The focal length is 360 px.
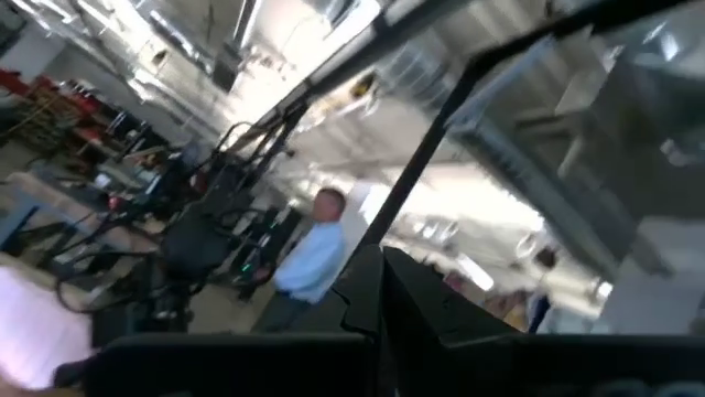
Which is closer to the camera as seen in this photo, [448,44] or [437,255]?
[448,44]

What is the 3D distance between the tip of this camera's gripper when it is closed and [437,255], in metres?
5.652

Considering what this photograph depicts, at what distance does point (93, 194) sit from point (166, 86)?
15.384 ft

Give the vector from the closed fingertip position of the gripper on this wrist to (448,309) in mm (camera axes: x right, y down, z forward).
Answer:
(7, 1, -44)

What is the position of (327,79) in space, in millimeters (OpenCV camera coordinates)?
(-205, -919, 2694)

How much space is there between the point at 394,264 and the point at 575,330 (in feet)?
8.230

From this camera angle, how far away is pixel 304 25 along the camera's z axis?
11.355 ft

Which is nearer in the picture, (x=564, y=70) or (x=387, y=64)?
(x=564, y=70)

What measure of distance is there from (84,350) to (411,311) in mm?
544

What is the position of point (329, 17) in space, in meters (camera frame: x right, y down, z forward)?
(-0.187, -1.385, 2.666)

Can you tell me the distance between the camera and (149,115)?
573.8 cm

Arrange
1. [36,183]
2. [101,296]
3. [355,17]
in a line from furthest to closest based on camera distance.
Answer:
[355,17] → [36,183] → [101,296]

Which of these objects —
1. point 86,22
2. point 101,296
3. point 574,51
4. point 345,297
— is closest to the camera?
point 345,297

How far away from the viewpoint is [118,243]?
1.568m

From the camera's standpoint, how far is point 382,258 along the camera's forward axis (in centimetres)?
9.4

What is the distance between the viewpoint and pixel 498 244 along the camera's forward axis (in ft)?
16.457

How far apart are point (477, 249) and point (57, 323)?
5.204 metres

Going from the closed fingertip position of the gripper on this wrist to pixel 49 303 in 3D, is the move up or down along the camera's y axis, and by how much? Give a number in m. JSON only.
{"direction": "down", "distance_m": 0.118}

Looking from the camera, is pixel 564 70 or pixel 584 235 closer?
pixel 564 70

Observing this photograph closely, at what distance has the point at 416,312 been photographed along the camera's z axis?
6.9 centimetres

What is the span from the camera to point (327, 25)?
9.364 feet

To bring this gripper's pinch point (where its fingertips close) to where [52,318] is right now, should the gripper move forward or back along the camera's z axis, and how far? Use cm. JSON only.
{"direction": "forward", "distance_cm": 35.2}

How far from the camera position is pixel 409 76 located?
2732mm

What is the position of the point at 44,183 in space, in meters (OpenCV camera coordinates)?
(-1.336, -0.078, 1.521)

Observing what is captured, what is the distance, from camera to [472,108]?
3.093 feet

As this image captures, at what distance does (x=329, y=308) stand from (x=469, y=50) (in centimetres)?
291.4

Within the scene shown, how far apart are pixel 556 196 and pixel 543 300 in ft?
4.014
